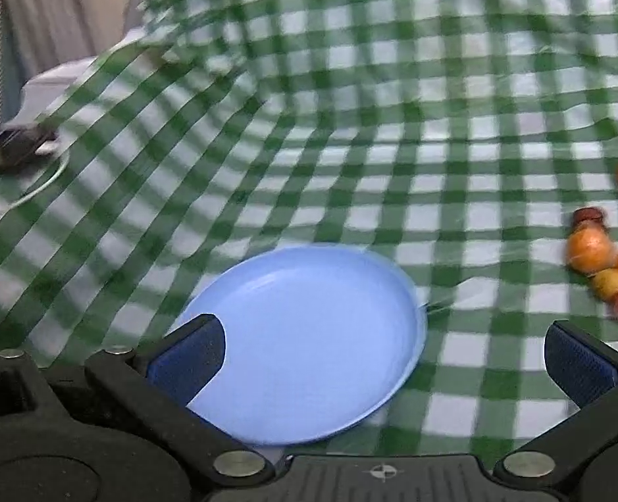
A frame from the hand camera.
In this image, the depth of the spot at (x=562, y=360) is roughly 0.112 m.
Seen from the camera, the empty light-blue plate seen at (x=305, y=338) lies at a depth of 0.386 m.
Relative to the camera, the spot at (x=449, y=351) sits at a depth of 0.348 m.
Relative to the camera, the spot at (x=590, y=225) sits at a depth of 0.369 m.
Judging by eye, the spot at (x=201, y=210) is 0.539 m from the camera.
